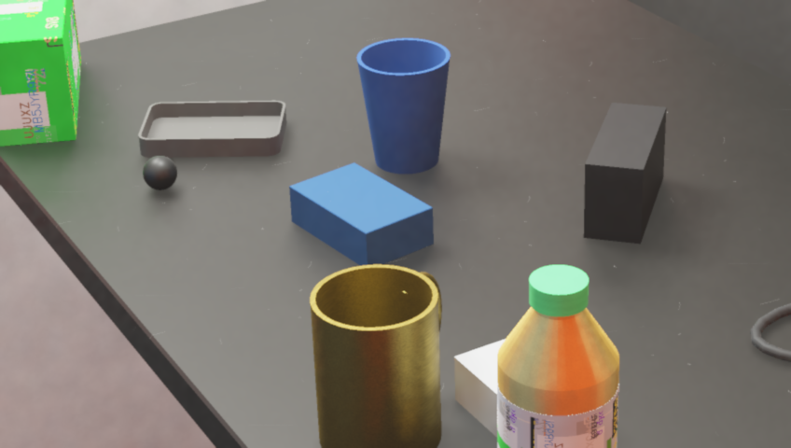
The real width of the cup @ (405, 102) is roughly 0.06 metres.
The distance separating the tray @ (213, 129) and the cup @ (405, 102) is roughly 0.19 metres.
From the viewpoint of this photo, the block @ (624, 173) is 1.22 metres away.
Measured along its longest side, the cup @ (405, 102) is about 0.10 metres.
The tray appears at a camera distance of 1.42 metres.
